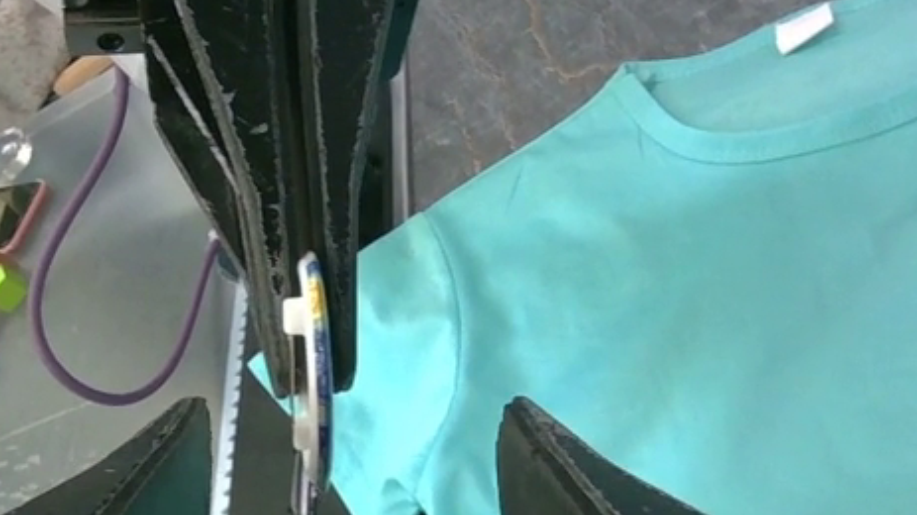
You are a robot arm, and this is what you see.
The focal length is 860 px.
Along the viewing direction, how far away is the fabric at column 830, row 272? I need it in cm. Answer in JSON. -> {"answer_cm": 35.1}
How far to the side of the end effector does the fabric at column 830, row 272 lie? I need it in cm. Answer in JSON. Positive means left. -> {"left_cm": -19.5}
